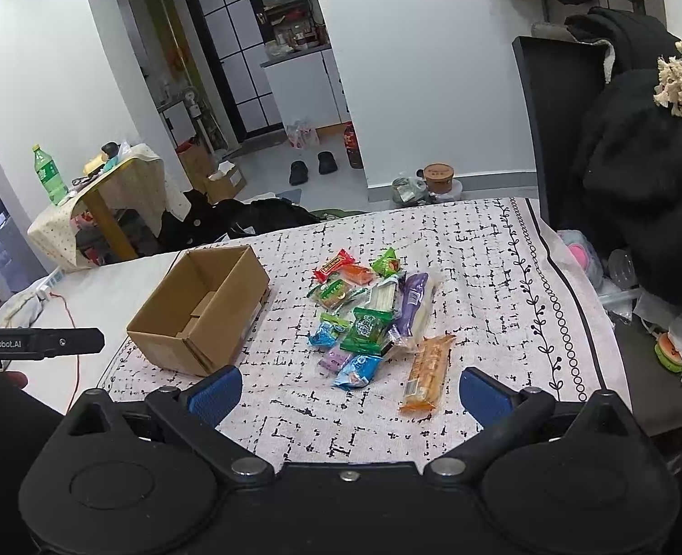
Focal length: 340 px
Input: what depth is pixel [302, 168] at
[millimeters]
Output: 2071 mm
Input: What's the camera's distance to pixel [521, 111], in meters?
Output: 1.241 m
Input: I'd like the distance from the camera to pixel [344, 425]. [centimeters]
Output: 35.2 cm
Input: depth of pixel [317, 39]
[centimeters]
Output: 227.0 cm
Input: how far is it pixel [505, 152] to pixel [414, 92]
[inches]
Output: 20.3 in
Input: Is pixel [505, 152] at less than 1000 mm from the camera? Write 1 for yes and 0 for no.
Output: 0
